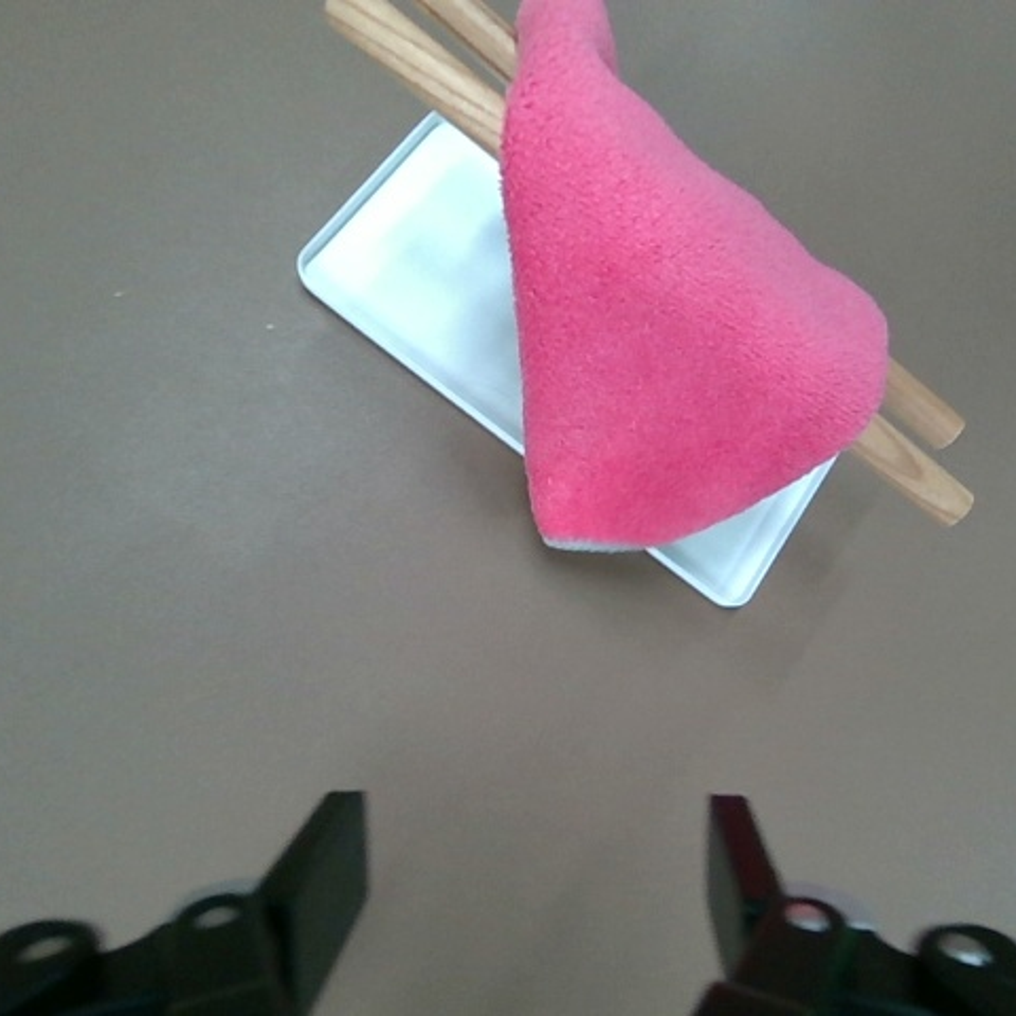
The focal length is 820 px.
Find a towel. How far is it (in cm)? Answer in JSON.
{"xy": [701, 360], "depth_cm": 24.3}
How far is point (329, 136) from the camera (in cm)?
34.3
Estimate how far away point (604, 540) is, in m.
0.304
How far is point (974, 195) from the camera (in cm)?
43.4
